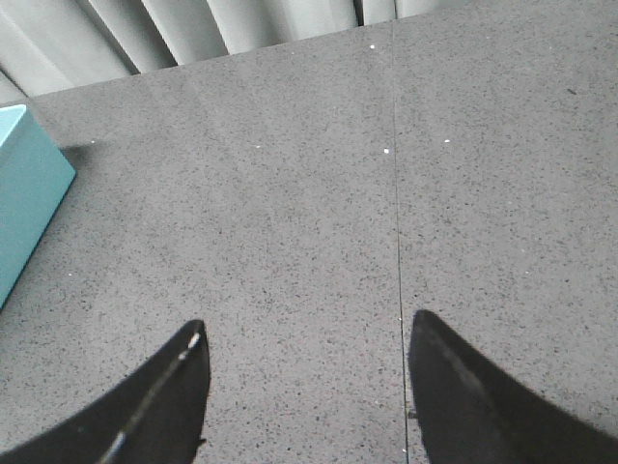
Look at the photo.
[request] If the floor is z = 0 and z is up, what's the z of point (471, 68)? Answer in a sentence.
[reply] It's 0.000 m up.
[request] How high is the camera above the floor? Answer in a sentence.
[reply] It's 0.343 m up.
